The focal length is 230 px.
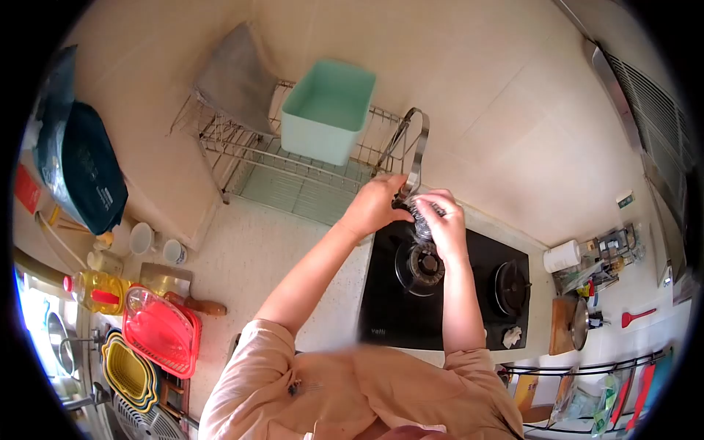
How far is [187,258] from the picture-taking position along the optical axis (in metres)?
0.48

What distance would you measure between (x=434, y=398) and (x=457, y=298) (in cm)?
16.6

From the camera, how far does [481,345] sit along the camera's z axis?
311mm

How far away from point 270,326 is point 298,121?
0.989 ft

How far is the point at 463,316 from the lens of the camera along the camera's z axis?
12.56 inches

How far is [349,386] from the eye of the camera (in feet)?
0.81

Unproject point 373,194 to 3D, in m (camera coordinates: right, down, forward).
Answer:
(0.025, -0.043, 0.328)

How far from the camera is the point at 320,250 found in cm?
32.1

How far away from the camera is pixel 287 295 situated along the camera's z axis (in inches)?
11.71

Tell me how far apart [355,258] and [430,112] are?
50.7cm

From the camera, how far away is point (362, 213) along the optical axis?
1.080 ft

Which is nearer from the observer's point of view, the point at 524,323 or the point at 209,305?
the point at 209,305

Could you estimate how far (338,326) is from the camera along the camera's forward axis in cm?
54.4

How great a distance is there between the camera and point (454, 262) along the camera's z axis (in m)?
0.32

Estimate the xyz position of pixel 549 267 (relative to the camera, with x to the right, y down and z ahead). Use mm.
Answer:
(1054, 237, 877)

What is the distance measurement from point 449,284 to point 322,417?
0.27 metres

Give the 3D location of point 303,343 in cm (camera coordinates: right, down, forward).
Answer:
(-13.8, 30.6, 51.0)

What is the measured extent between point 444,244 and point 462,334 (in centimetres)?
16.4

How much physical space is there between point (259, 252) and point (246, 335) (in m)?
0.32
